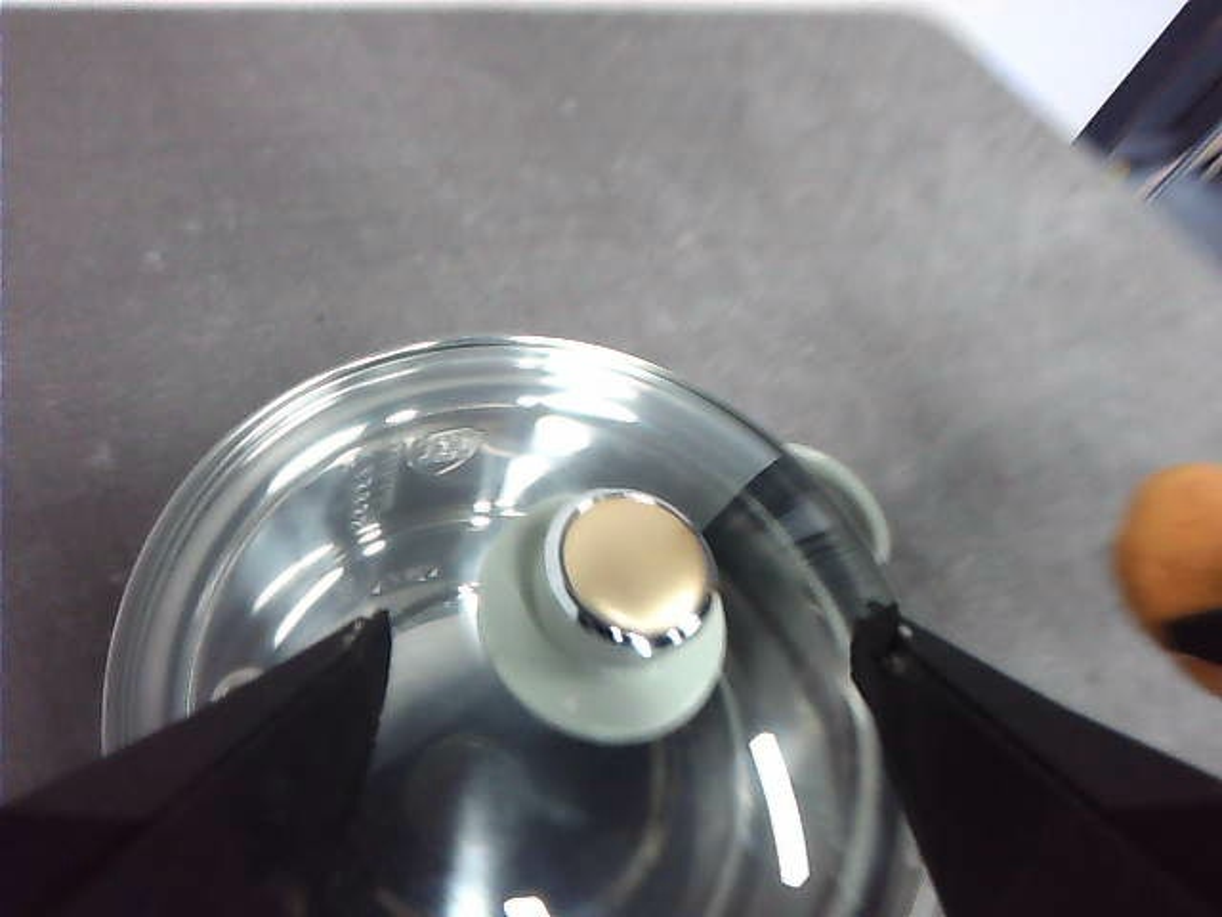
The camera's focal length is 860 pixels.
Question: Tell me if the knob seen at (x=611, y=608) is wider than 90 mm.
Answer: nope

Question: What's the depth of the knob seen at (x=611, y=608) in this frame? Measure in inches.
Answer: 8.3 in

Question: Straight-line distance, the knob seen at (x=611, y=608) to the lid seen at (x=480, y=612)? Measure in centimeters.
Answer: 4.2 cm

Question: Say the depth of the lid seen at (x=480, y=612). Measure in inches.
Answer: 9.1 in

